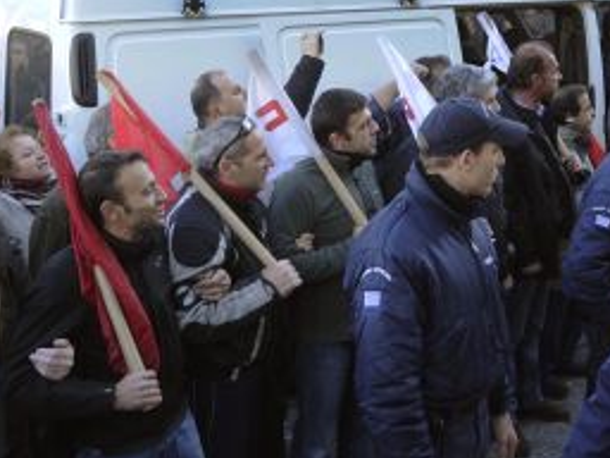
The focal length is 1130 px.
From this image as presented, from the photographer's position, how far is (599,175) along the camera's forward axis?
4434mm

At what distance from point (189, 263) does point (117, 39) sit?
6.85 feet

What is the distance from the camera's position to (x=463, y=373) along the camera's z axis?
3194 millimetres

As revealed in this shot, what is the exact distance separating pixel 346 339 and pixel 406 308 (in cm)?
138

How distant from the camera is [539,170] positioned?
5.24 m

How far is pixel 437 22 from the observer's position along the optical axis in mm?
6718

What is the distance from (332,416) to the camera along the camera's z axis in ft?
14.7

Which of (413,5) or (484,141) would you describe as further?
(413,5)

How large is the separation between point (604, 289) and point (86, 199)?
200 centimetres

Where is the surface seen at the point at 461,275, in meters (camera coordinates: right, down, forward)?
(0.44, 0.13, 3.17)

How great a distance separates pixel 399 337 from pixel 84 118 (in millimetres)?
2911

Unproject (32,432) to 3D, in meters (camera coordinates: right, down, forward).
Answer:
(-0.86, 0.65, 3.74)

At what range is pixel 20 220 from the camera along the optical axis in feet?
14.2

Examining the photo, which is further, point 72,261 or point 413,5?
point 413,5

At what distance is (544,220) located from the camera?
17.2ft

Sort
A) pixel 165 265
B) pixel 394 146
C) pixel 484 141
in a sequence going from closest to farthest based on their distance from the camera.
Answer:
pixel 484 141 → pixel 165 265 → pixel 394 146

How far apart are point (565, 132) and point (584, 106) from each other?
0.59 feet

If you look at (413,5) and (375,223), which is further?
(413,5)

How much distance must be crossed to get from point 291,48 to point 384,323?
3.27m

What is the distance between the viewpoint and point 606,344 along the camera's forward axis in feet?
14.9

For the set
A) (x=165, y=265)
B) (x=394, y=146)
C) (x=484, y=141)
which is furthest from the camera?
(x=394, y=146)

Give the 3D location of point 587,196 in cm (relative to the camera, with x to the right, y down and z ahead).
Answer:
(112, -13, 442)

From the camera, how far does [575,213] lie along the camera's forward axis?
18.6 ft
